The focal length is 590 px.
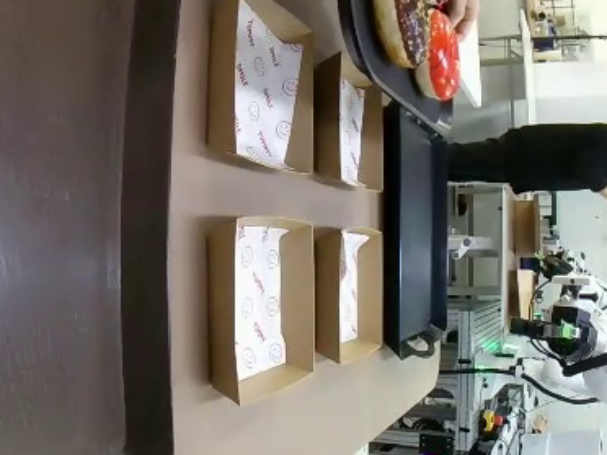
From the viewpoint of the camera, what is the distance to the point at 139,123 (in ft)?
1.23

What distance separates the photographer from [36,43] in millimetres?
308

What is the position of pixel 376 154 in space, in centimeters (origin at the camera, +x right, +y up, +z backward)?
(9.4, 9.8, -77.2)

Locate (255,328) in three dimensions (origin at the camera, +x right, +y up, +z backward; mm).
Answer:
(-43, -88, -511)

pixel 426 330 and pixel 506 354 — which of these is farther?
pixel 506 354

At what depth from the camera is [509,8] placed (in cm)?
385.9

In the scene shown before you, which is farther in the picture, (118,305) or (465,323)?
(465,323)

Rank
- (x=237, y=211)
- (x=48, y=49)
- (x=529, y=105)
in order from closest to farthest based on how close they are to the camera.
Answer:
(x=48, y=49)
(x=237, y=211)
(x=529, y=105)

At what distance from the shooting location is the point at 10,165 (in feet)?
0.96

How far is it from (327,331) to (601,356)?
555mm

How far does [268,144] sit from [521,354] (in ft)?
7.58

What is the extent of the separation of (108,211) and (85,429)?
0.445ft

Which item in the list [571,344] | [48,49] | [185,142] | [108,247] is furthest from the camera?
[571,344]

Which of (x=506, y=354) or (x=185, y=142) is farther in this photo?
(x=506, y=354)

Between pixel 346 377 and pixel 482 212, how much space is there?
245.4 centimetres

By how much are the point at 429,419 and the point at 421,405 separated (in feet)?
0.25

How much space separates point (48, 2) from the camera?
31.4 centimetres

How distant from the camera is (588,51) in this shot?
11.974ft

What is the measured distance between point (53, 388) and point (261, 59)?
1.127 ft

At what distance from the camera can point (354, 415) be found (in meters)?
0.73

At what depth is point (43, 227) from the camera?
31.2 centimetres

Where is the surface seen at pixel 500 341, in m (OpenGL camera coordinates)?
(0.894, -0.509, -2.551)

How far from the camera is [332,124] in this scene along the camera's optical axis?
622mm
